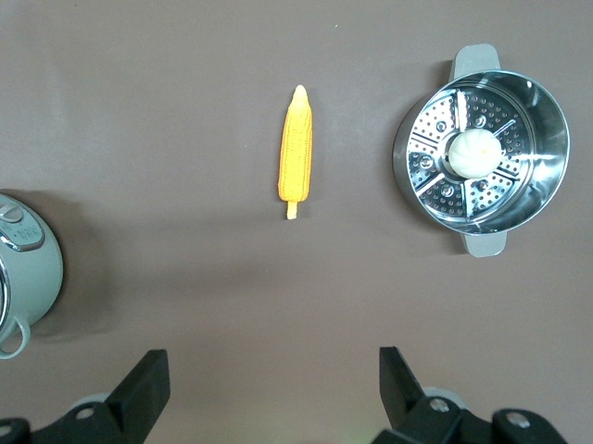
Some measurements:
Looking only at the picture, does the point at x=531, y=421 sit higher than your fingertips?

Nope

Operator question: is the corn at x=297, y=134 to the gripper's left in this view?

Nope

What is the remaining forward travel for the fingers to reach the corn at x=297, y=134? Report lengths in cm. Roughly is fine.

About 40 centimetres

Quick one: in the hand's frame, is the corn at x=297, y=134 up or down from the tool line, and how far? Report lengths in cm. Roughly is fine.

15 centimetres up

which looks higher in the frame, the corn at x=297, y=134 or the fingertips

The corn at x=297, y=134

